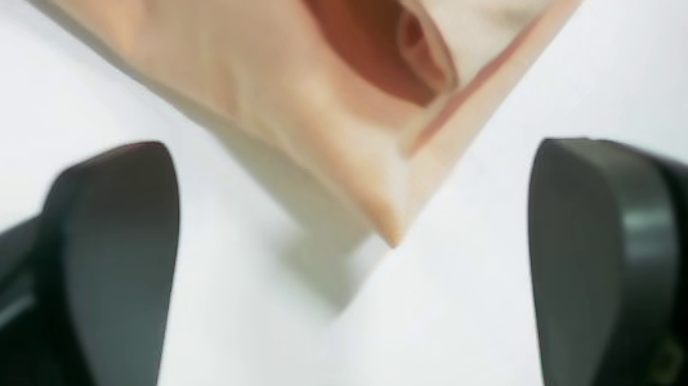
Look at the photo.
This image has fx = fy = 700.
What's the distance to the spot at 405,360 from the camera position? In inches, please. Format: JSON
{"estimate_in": 7.0}

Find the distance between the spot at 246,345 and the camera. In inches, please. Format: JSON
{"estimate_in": 7.1}

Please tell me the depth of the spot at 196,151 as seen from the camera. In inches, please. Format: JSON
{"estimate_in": 7.4}

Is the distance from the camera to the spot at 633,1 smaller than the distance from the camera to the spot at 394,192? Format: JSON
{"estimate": false}

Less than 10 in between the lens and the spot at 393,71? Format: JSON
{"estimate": true}

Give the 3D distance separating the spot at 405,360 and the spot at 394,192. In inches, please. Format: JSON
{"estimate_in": 1.7}

